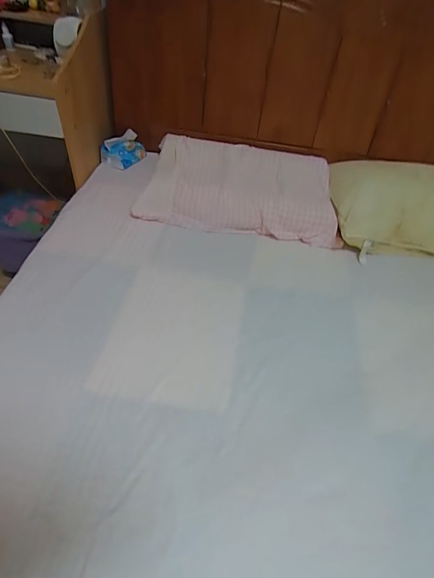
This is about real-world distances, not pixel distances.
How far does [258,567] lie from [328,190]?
923 millimetres

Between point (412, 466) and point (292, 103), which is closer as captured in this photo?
point (412, 466)

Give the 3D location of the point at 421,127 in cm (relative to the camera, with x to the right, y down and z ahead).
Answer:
(68.1, -53.7, 112.6)

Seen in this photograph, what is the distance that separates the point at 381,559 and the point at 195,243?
0.794 meters

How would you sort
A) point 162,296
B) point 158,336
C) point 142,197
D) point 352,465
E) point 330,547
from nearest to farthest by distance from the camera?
1. point 330,547
2. point 352,465
3. point 158,336
4. point 162,296
5. point 142,197

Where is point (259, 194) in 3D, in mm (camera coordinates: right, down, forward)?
(127, -280, 1001)

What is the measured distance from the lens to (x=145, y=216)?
99.4cm

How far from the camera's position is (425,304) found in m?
0.837

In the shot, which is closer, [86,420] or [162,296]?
[86,420]

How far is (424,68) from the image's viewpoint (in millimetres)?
1021

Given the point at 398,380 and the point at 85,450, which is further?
the point at 398,380

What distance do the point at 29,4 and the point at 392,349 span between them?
1496 millimetres

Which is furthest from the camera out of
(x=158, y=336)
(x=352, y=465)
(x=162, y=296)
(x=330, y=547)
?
(x=162, y=296)

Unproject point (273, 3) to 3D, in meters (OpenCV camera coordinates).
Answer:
(0.155, -0.789, 0.936)

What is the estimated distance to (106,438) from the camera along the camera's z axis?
1.993ft

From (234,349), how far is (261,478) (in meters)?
0.249

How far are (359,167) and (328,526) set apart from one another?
1018mm

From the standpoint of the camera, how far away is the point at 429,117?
1110 mm

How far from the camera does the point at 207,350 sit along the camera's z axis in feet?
2.393

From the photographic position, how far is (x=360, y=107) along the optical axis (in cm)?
106.9

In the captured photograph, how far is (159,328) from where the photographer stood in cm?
76.1

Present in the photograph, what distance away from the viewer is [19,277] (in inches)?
33.29

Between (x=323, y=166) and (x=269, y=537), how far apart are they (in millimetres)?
963
